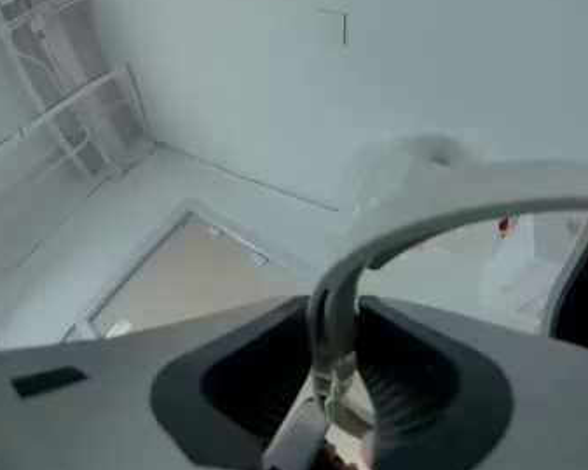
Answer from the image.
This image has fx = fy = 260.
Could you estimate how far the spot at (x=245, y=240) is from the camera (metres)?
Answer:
The camera is 1.444 metres from the spot at (x=245, y=240).
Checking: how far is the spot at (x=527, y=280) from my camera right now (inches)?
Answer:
It's about 18.6 inches away.
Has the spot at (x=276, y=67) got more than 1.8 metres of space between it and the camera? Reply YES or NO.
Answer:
NO.
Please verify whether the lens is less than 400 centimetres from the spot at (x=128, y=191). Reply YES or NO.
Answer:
YES.
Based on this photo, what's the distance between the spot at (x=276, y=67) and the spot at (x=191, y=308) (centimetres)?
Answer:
About 122.2 centimetres.
